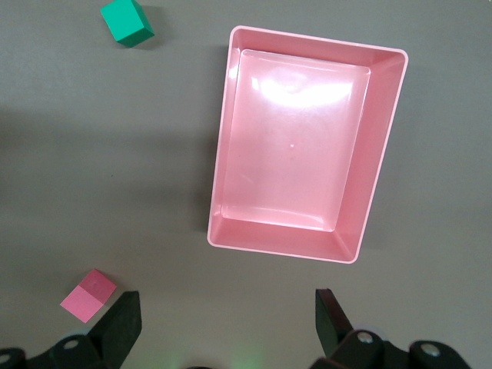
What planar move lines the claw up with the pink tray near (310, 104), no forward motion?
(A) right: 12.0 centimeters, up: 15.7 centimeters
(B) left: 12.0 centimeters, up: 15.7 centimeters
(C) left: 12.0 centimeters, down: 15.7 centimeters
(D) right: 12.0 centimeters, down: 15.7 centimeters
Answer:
(A)
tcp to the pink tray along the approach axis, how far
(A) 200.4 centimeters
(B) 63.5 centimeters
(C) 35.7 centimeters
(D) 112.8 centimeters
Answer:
(C)
